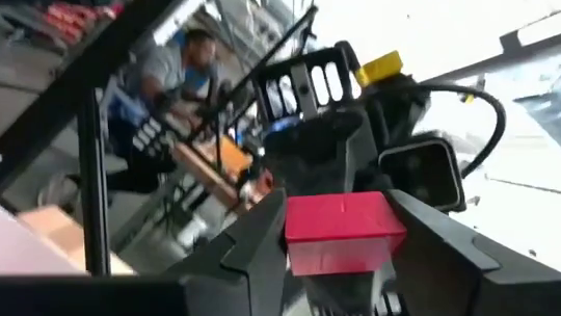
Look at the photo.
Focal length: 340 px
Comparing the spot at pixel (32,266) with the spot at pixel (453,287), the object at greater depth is the spot at pixel (32,266).
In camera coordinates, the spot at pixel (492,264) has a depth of 0.059m.
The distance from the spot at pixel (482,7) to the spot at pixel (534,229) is 2.199m.
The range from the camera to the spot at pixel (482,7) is 2.569m.
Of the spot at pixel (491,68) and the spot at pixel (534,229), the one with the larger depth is the spot at pixel (534,229).
